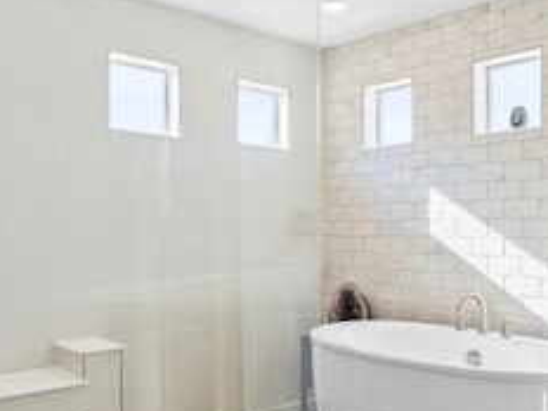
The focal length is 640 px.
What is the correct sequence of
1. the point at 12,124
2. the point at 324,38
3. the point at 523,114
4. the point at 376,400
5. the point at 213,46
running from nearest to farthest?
1. the point at 12,124
2. the point at 213,46
3. the point at 376,400
4. the point at 523,114
5. the point at 324,38

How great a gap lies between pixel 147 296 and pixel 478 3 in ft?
9.20

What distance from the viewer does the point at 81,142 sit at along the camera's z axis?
179 cm

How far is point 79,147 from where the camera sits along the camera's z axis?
179 cm

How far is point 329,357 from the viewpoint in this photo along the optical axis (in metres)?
2.95

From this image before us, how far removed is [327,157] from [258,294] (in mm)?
2460

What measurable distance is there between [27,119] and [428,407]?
1.95 metres

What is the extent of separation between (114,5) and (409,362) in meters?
1.84

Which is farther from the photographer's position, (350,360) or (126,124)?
(350,360)

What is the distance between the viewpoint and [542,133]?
3.36 metres

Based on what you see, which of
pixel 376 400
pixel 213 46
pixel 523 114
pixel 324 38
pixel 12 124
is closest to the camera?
pixel 12 124

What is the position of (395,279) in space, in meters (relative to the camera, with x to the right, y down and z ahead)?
(0.81, 0.49, 4.10)

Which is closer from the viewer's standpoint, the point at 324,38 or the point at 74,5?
the point at 74,5

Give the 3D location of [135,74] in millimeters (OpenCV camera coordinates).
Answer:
(-369, -359, 1866)

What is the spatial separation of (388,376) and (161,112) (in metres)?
1.61

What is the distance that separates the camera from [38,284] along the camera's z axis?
172cm

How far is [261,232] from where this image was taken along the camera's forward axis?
2.15 metres

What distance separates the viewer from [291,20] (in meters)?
2.24

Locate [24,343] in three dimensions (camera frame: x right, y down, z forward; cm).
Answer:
(-61, 35, 170)

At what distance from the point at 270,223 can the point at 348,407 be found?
1295 millimetres

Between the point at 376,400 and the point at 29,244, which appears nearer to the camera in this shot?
the point at 29,244

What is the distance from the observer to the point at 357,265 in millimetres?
4369

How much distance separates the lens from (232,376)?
210cm
